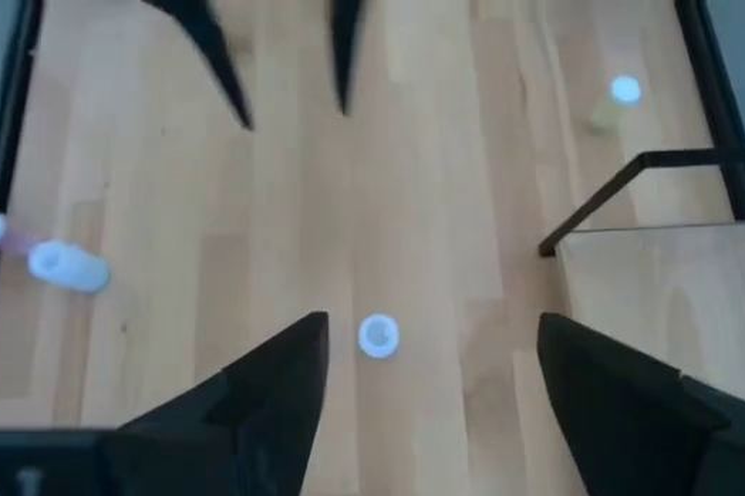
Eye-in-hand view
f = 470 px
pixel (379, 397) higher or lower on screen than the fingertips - Lower.
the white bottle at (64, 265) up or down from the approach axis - Down.
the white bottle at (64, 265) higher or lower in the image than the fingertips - Higher.
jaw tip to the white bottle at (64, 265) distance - 14.9 in.
